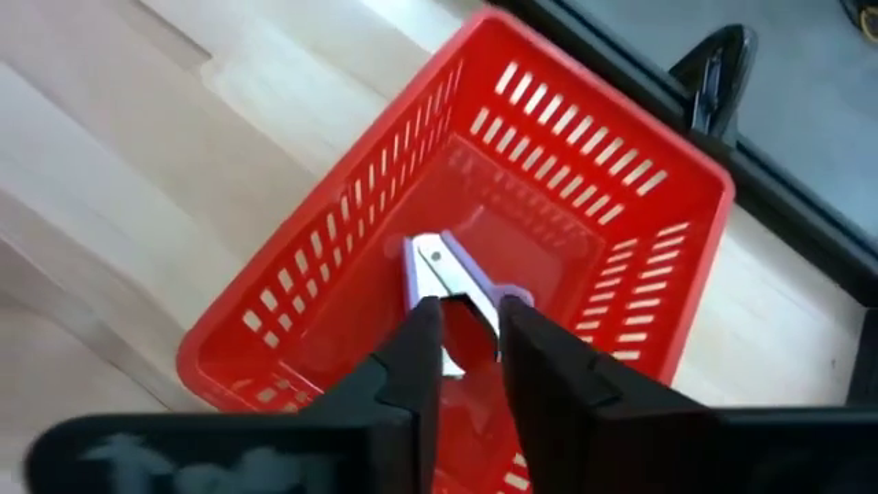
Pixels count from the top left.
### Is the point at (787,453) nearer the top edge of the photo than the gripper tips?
No.

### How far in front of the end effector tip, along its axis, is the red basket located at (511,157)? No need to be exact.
Roughly 11 centimeters ahead of the tips.

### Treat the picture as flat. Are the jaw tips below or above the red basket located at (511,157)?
The jaw tips appear below the red basket located at (511,157) in the picture.

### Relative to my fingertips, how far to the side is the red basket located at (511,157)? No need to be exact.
Estimate: 2 centimeters right.

